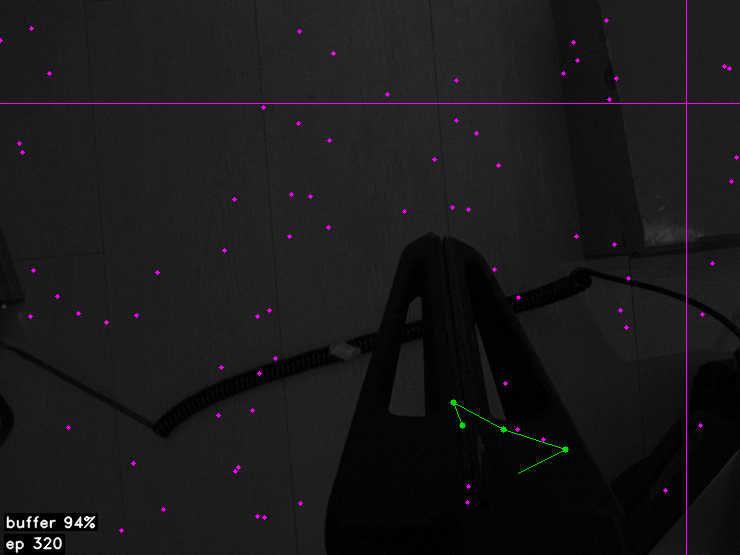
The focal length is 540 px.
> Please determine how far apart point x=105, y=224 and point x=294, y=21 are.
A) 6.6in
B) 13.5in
B
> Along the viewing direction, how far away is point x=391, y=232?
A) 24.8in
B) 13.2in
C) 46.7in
A
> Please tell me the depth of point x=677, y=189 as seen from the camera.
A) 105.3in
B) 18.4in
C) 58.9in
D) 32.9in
B
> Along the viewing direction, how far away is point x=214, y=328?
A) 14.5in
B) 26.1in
B
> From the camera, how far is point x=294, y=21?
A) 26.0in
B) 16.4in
A
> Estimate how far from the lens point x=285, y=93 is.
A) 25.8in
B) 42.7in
A
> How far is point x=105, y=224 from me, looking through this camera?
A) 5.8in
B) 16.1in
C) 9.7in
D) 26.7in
D
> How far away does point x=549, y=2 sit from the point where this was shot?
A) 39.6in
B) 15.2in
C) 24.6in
C
